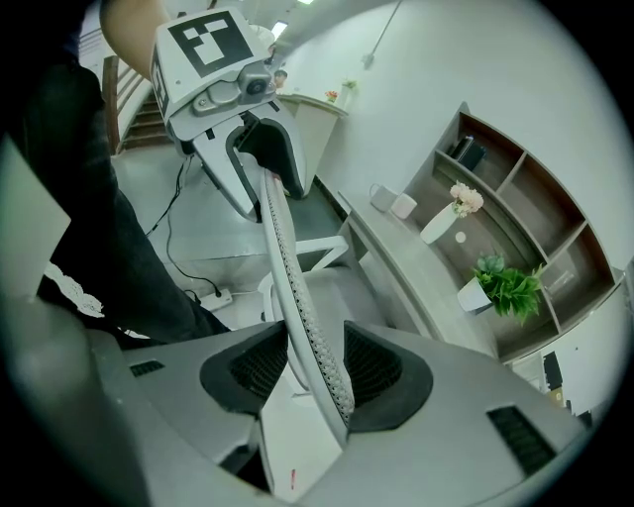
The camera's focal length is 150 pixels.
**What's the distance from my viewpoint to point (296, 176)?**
0.154 meters

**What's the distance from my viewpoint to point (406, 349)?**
0.057 meters

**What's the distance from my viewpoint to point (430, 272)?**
0.433 meters

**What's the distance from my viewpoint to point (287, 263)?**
0.118 meters

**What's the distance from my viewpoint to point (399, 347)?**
0.061 meters

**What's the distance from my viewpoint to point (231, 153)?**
0.108 meters

